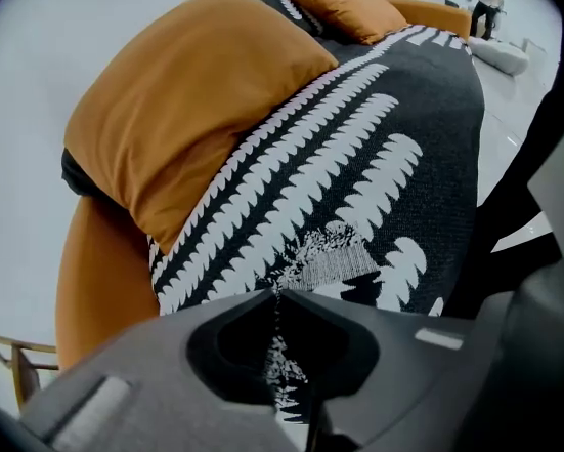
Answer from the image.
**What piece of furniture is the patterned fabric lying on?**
It is lying on an orange sofa.

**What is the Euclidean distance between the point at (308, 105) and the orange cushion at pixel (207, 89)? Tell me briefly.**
My estimate is 6 inches.

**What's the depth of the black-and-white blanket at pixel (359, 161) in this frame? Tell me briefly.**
The depth is 6 inches.

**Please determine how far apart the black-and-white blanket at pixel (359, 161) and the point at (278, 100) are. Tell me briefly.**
I get 7 inches.

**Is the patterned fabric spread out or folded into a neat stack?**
Spread out.

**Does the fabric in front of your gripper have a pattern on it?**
Yes, it does.

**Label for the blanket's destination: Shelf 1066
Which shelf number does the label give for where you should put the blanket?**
The label says the blanket should go on shelf 1066.

